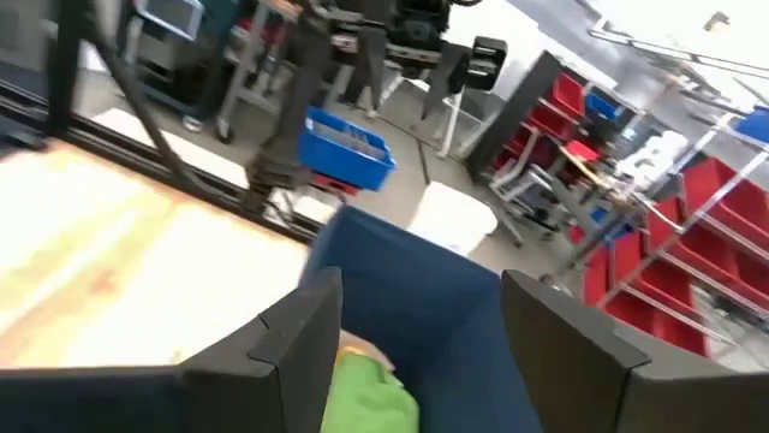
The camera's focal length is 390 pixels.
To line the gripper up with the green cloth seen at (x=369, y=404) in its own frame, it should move 1.2in to the left and 13.4in down.
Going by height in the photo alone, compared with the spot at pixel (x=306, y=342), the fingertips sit higher.
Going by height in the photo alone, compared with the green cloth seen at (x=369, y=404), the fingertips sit higher.
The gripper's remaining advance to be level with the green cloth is 11.1in.
